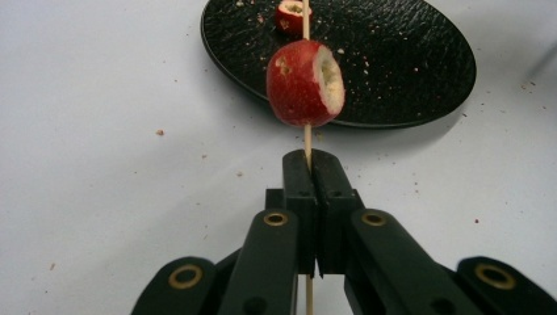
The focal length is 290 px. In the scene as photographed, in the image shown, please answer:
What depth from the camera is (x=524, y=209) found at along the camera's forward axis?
16.6cm

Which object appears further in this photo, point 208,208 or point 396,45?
point 396,45

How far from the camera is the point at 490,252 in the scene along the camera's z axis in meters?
0.15

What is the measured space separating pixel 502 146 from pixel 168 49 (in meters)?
0.25

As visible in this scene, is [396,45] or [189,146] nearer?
[189,146]

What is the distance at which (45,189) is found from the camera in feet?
0.48

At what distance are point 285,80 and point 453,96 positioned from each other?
15.6 cm

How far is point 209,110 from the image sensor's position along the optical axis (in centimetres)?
18.7

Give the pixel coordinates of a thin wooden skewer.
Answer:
[308,139]

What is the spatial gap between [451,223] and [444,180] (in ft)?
0.10

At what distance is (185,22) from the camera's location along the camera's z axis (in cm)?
24.2

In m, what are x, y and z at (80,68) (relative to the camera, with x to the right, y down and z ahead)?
(-0.139, -0.062, 0.198)

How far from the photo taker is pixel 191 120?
18.1 centimetres

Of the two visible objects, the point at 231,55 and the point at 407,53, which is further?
the point at 407,53

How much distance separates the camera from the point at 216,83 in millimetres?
203

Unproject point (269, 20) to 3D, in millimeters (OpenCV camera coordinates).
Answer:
(-7, -115, 237)

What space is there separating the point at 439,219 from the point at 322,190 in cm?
11.1

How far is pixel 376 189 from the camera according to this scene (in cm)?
16.5
